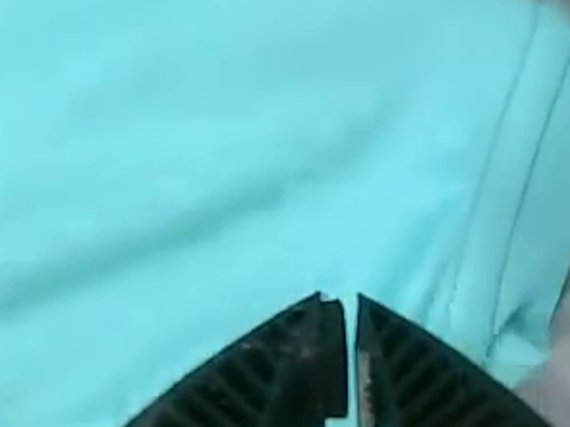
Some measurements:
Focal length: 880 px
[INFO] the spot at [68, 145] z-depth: 17.7 centimetres
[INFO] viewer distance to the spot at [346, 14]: 16.5 centimetres
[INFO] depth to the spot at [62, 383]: 19.4 centimetres
